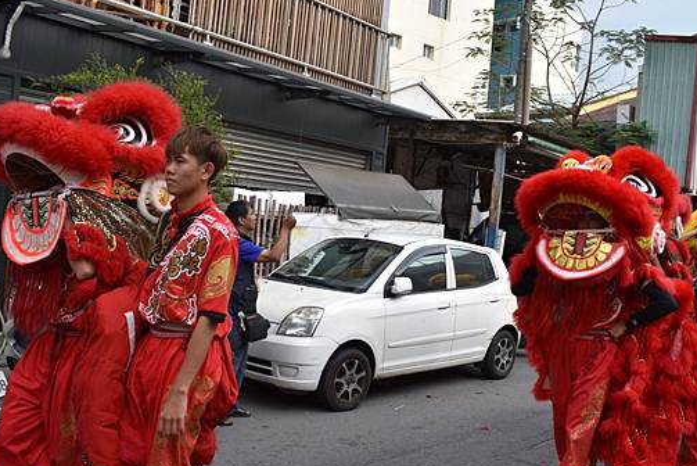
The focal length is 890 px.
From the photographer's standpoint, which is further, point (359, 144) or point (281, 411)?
point (359, 144)

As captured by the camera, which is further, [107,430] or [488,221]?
[488,221]

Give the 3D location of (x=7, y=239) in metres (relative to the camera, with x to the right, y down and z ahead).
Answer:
(-1.58, 0.03, 4.12)

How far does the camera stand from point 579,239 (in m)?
4.86

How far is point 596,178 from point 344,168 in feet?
26.9

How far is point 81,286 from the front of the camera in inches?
154

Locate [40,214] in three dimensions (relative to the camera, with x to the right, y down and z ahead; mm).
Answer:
(-1391, -85, 4023)

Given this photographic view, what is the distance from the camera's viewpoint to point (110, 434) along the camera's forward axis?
3667 millimetres

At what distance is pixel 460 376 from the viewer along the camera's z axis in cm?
995

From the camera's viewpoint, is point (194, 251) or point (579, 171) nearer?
point (194, 251)

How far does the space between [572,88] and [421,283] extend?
47.4ft

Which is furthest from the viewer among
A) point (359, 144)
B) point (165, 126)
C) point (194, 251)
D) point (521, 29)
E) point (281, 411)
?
point (521, 29)

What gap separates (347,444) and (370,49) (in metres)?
8.52

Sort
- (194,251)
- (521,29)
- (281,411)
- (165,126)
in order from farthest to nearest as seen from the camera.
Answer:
(521,29)
(281,411)
(165,126)
(194,251)

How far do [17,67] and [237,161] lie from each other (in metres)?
3.51

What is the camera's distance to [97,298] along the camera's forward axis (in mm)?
3914

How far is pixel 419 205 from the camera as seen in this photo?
1279 centimetres

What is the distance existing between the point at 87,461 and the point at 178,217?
3.55 ft

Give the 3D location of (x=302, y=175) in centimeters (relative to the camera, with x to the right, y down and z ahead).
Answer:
(-67, -84, 1299)

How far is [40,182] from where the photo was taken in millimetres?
4179

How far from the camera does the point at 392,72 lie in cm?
2832

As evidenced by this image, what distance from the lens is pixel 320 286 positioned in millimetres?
8285

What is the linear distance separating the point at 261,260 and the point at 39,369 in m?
3.14
